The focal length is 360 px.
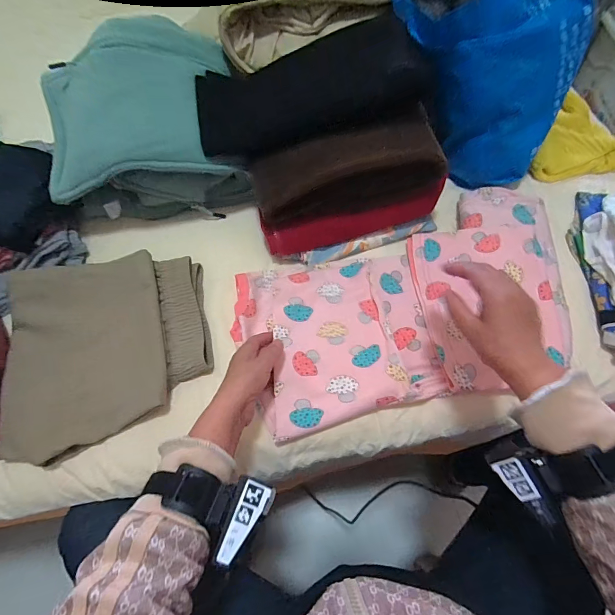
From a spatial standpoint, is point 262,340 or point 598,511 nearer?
point 598,511

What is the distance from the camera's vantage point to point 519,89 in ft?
1.598

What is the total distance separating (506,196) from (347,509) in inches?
27.41

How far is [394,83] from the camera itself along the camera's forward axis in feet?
1.591

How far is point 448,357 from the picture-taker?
18.13 inches

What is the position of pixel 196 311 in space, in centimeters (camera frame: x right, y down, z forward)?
(-15.0, 0.6, 49.4)

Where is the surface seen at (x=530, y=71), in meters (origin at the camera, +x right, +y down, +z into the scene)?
(0.290, -0.307, 0.472)

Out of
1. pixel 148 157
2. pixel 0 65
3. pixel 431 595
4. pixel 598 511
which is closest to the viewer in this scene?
pixel 598 511

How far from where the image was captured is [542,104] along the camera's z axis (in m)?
0.496

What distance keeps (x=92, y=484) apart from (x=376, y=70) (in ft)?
2.065

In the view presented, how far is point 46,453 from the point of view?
429mm

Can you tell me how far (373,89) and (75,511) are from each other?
66.2cm

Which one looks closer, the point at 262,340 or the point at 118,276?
the point at 262,340

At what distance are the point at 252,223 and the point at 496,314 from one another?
1.265 ft

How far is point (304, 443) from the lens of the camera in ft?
1.484

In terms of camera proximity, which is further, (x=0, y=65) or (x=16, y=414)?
(x=0, y=65)

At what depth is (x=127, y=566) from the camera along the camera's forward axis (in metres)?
0.254

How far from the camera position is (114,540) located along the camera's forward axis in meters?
0.263

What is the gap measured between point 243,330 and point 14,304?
31.3 cm

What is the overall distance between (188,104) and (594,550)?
0.659 metres

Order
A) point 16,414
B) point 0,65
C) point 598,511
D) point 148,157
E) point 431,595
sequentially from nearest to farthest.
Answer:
point 598,511 < point 431,595 < point 16,414 < point 148,157 < point 0,65

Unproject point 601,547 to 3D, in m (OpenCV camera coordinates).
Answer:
(0.223, 0.182, 0.270)

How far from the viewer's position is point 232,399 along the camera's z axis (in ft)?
1.184
